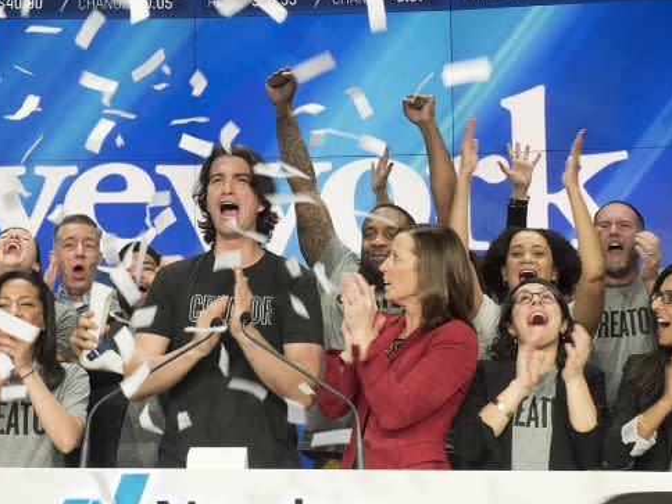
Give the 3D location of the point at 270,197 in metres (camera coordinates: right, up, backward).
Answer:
(-0.17, 0.14, -3.62)

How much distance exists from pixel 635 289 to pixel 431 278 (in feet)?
4.25

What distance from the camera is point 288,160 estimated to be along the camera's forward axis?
3.99 metres

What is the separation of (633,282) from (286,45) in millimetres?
2178

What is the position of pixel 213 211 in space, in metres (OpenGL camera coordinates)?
(-0.31, 0.10, -3.55)

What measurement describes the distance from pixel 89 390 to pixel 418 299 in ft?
3.08

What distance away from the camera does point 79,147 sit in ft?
19.2

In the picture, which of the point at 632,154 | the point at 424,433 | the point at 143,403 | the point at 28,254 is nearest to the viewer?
the point at 424,433

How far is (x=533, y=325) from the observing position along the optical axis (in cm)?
348

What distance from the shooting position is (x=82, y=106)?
591 cm

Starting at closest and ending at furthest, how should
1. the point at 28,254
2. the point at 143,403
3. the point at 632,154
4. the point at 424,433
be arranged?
the point at 424,433
the point at 143,403
the point at 28,254
the point at 632,154

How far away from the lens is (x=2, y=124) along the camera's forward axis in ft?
19.2

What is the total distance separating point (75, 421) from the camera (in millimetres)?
3385

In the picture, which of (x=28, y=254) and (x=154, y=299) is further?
(x=28, y=254)

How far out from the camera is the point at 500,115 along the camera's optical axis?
589 cm

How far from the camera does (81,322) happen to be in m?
3.69

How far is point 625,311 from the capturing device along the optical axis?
14.0 feet

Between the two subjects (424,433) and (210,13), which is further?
(210,13)

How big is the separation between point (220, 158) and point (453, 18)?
2595 millimetres

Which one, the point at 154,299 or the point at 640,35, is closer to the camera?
the point at 154,299

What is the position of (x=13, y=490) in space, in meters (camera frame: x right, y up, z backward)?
(-0.56, -0.41, -2.42)

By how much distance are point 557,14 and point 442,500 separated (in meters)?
3.88

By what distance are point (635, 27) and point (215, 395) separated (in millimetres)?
3260
